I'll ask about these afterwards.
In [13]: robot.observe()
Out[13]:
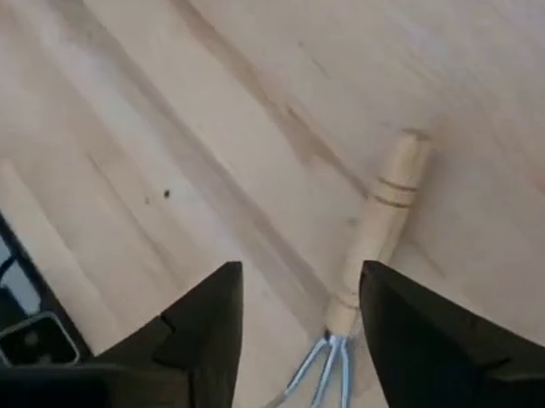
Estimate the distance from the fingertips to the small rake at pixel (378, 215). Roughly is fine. 8 cm.
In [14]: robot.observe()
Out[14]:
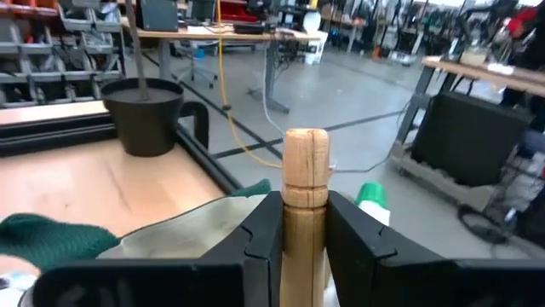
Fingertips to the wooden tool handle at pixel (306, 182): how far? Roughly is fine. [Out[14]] 2 cm.
